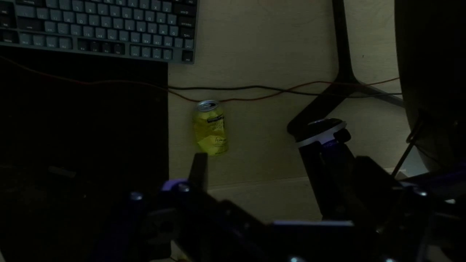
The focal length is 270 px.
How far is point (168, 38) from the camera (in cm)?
50.2
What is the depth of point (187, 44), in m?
0.512
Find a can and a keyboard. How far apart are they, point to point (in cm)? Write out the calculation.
Can: pixel (209, 117), depth ≈ 56.2 cm
Keyboard: pixel (135, 29), depth ≈ 49.1 cm
Offset in the image plane ≈ 20.5 cm
Depth offset = 56.2 − 49.1 = 7.1 cm
Straight-line distance = √(offset in the image plane² + depth offset²) = √(20.5² + 7.1²) = 21.7 cm
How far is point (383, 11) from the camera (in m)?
0.602
